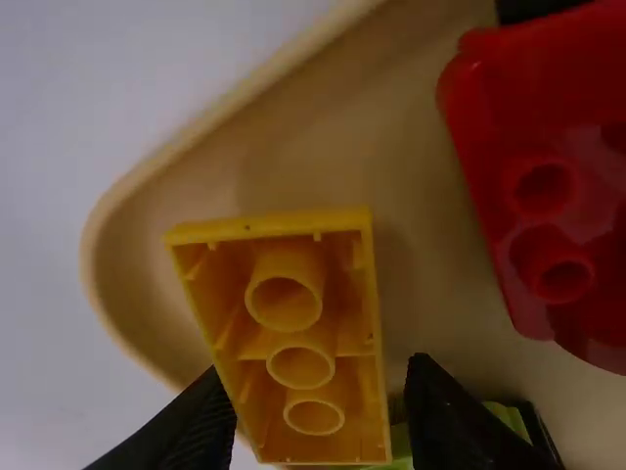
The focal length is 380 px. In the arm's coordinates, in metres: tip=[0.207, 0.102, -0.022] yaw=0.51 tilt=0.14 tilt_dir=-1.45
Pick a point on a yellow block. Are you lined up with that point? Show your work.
Yellow block: at (323, 343)
Going straight down, the gripper lands at: (323, 377)
Error right in the picture ≈ 0.000 m
Error up in the picture ≈ 0.027 m
Picture right, in the arm's axes = (cos(yaw), sin(yaw)) = (cos(0.51), sin(0.51)) = (0.873, 0.488)
Picture up, in the arm's axes = (-sin(yaw), cos(yaw)) = (-0.488, 0.873)
Move = error right × picture right + error up × picture up = 0.000 × (0.873, 0.488) + 0.027 × (-0.488, 0.873) = (-0.013, 0.024) m
Goal = tip + move = (0.207, 0.102) + (-0.013, 0.024) = (0.194, 0.126) m
Length of the move = √((-0.013)² + 0.024²) = 0.027 m
Lined up (within 0.02 m)? 0.027 ≥ 0.02, so no
